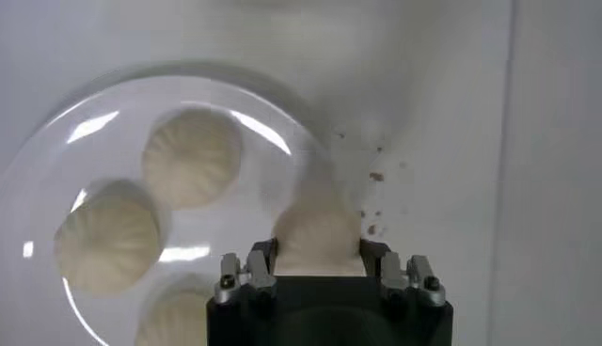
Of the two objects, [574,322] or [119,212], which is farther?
[574,322]

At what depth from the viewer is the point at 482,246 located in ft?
1.30

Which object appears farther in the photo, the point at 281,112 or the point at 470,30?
the point at 470,30

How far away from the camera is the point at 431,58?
382 mm

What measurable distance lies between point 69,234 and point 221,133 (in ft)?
0.57

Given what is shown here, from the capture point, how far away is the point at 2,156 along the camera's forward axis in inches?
11.48

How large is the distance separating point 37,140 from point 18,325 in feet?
0.57

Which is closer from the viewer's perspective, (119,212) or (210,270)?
(119,212)

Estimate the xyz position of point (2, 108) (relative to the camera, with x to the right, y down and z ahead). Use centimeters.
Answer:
(-28.7, -6.2, 29.1)

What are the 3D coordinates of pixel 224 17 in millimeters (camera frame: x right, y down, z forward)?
(-86, -169, 330)

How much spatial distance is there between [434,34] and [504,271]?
0.981ft

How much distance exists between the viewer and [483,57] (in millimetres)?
395

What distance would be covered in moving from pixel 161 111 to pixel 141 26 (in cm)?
9.7

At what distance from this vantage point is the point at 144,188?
31.3cm

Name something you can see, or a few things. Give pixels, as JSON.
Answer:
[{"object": "cream-white baozi", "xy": [317, 237]}]

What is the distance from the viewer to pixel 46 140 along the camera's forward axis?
0.28m

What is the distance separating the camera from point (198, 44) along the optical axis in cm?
32.6

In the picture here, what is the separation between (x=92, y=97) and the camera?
28.7cm
